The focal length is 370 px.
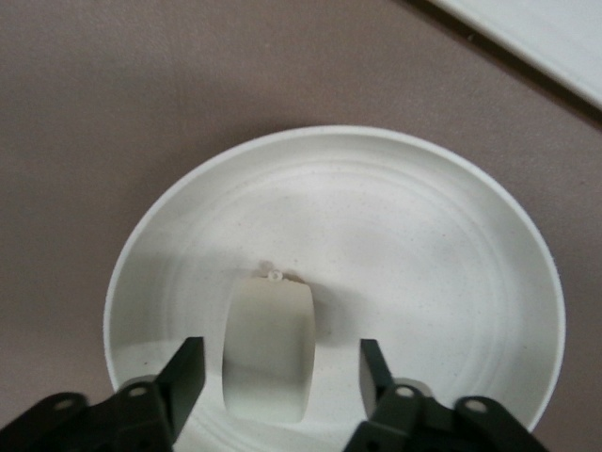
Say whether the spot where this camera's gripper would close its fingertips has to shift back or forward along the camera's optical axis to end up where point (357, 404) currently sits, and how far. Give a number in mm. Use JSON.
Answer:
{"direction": "forward", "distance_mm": 23}

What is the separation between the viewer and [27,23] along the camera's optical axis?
5.70 inches

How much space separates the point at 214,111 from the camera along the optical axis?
15.3cm

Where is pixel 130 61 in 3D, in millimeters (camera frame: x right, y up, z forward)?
(-71, 69, 148)

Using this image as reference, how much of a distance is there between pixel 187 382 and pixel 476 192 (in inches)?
5.27

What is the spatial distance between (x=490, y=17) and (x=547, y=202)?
8.2 centimetres

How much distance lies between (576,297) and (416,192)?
9.9 centimetres

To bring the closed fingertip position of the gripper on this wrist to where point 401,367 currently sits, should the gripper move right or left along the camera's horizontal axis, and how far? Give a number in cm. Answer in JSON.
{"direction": "right", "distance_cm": 5.8}

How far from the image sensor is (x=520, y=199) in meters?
0.162

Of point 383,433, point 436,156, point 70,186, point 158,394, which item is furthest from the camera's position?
point 70,186

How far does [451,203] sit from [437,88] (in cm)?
4.8

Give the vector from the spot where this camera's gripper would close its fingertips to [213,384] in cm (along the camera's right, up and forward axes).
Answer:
(-3.4, -1.5, 1.6)

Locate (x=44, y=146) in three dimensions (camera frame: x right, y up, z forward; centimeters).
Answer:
(-11.3, 3.7, 15.8)

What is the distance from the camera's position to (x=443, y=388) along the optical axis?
0.180m

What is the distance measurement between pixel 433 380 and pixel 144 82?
191mm

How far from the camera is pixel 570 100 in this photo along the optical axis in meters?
0.150

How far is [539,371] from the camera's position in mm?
155

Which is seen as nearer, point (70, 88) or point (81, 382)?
point (70, 88)

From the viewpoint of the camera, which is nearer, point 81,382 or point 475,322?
point 475,322

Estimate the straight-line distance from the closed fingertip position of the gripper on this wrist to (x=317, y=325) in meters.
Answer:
0.026

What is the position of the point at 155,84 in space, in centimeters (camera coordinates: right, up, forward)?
(-6.2, 6.0, 15.0)

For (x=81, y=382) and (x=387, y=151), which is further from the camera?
(x=81, y=382)

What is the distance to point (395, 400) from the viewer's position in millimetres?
108

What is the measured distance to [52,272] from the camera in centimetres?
17.5

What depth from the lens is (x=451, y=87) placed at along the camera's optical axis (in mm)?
149

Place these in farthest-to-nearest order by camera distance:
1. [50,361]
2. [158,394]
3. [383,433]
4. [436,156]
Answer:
[50,361], [436,156], [158,394], [383,433]

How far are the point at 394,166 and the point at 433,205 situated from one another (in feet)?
0.083
